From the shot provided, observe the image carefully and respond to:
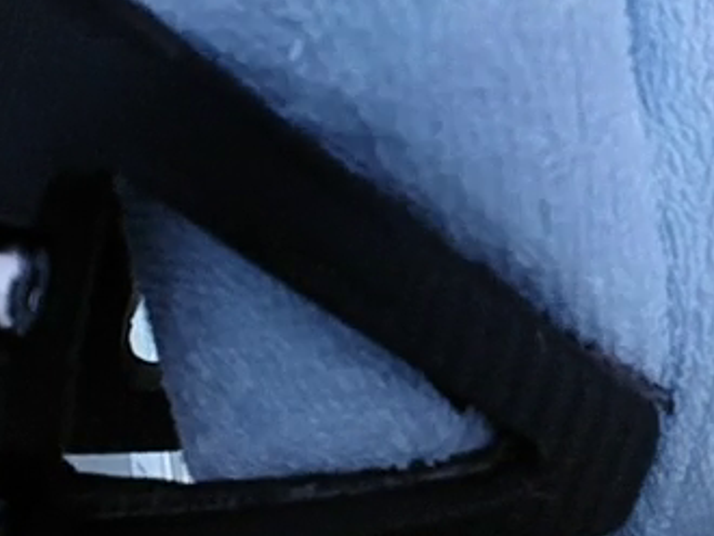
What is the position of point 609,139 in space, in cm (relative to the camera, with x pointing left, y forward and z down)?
(-2.3, 6.3, -1.1)

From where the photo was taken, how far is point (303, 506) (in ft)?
0.217

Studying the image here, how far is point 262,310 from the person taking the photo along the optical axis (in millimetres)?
66

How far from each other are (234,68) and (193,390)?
31mm

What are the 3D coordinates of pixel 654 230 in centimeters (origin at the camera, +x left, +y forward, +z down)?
(-2.9, 6.8, -0.3)

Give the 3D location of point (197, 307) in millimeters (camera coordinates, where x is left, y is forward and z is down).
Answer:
(15, 67, 4)

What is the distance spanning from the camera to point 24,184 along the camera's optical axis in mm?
48

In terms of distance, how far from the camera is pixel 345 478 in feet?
0.225

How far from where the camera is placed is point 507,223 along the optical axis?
63 mm

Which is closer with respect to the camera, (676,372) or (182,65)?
(182,65)

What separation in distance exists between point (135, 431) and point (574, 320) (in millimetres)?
66

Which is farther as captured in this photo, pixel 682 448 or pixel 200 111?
pixel 682 448

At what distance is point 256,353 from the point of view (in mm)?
68

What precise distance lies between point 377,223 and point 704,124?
0.034 m

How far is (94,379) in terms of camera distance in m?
0.095

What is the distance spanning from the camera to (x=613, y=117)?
0.062 metres

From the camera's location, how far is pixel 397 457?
0.230ft

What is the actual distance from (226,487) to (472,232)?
0.110 ft
